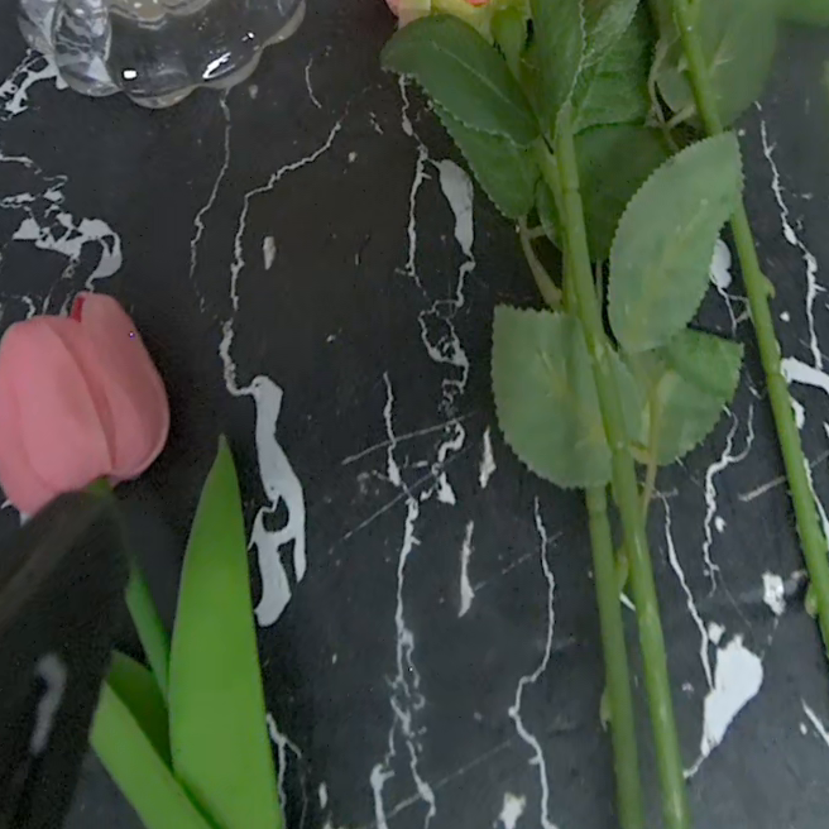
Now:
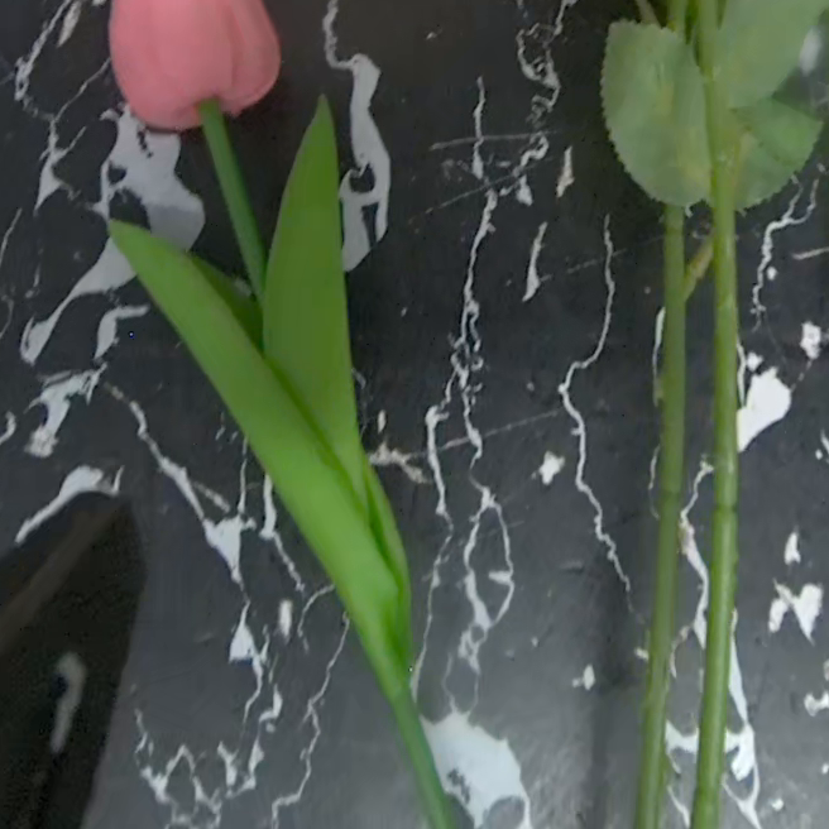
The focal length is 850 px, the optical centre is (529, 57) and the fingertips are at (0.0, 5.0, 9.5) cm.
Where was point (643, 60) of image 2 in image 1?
[527, 346]
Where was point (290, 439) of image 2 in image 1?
out of view
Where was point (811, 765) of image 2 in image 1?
out of view
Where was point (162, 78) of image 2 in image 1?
[35, 478]
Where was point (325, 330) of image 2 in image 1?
[237, 720]
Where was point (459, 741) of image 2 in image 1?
out of view
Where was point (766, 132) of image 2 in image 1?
[688, 366]
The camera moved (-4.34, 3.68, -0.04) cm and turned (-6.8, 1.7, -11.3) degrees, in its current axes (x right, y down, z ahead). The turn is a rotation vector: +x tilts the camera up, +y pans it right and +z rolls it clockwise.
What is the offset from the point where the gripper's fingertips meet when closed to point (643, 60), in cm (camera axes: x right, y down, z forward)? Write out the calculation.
Same point in image 1: (527, 346)
Lens distortion: small
With the camera's turn undone = (527, 346) rotated by (6.8, -1.7, 11.3) degrees = (457, 230)
Disparity in x = 457 − 643 = -186 px
Pixels from centre = 457 − 529 = -72 px
Depth = (focal length × move right − pixels from centre × move ahead) / disparity = (850 × (-4.34) − (-72) × (-0.04)) / (-186) = (-3689 − 2.88) / (-186) = -3691.88 / (-186) = 19.8 cm
Right of the camera = (x − centre x) × depth / focal length = (643 − 529) × 19.8 / 850 = 2.7 cm
Down from the camera = (y − centre y) × depth / focal length = (60 − 57) × 19.8 / 850 = 0.1 cm
Offset = (right, down, depth) − fingertips = (2.7, 0.1, 19.8) − (0.0, 5.0, 9.5) = (2.7, -4.9, 10.3) cm
Between the fingers? no
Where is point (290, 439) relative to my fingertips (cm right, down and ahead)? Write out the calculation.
Same point in image 1: out of view, so can't triangulate
Estimated depth ≈ 17.9 cm
Right of the camera ≈ -5.0 cm
Down from the camera ≈ 7.5 cm
Offset = (right, down, depth) − fingertips = (-5.0, 7.5, 17.9) − (0.0, 5.0, 9.5) = (-5.0, 2.5, 8.4) cm
Between the fingers? no
